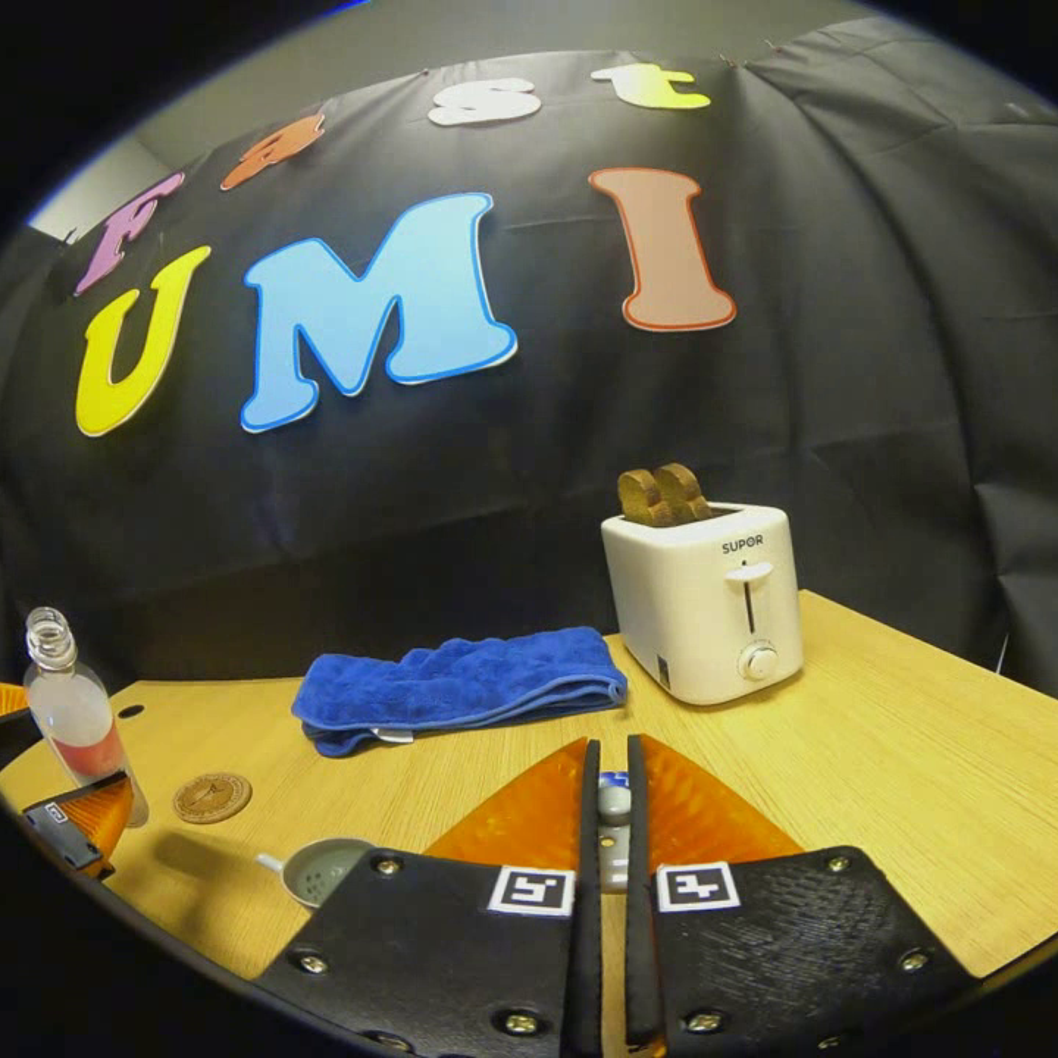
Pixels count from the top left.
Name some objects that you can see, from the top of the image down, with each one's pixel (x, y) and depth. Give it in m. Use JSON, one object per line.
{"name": "blue letter M", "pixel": [426, 266], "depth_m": 0.454}
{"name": "white toaster", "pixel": [709, 609], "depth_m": 0.333}
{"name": "blue towel", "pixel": [460, 684], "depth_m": 0.426}

